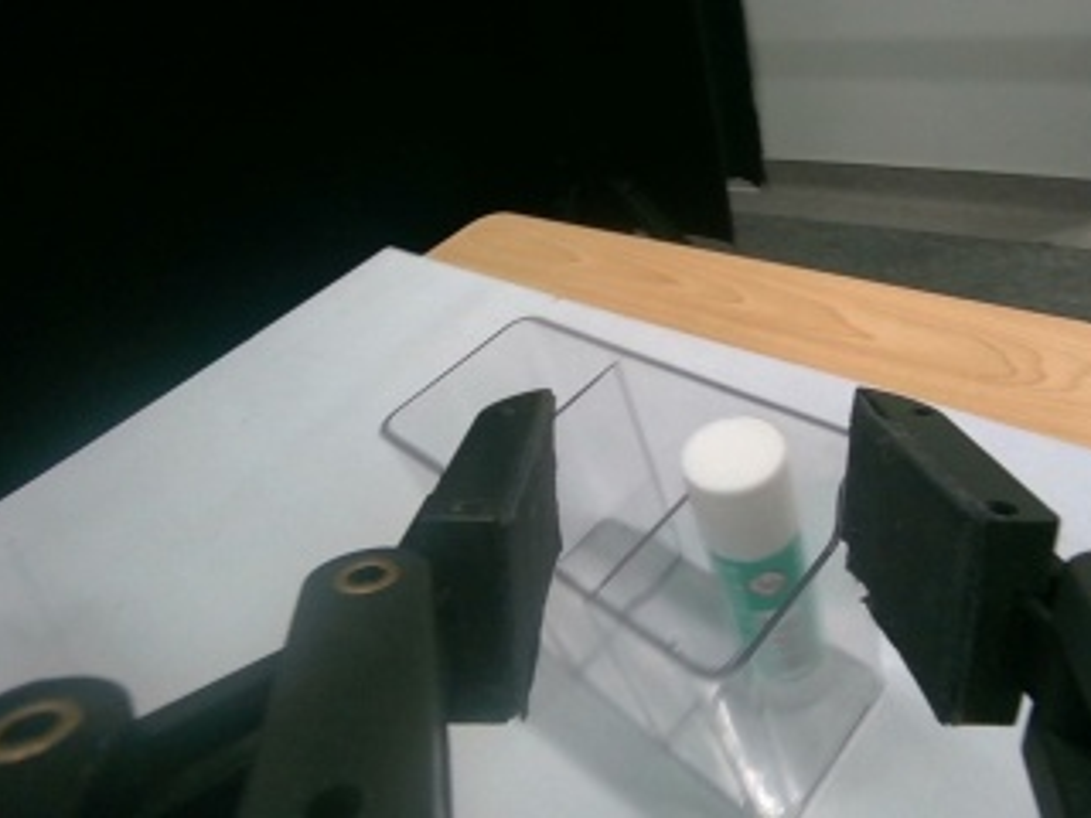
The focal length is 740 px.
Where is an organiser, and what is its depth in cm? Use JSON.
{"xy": [751, 720], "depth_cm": 15.7}
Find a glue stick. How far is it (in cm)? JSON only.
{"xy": [734, 451], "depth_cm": 18.0}
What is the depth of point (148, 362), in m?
0.758
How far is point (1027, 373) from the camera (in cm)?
33.2
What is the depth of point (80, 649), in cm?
32.5
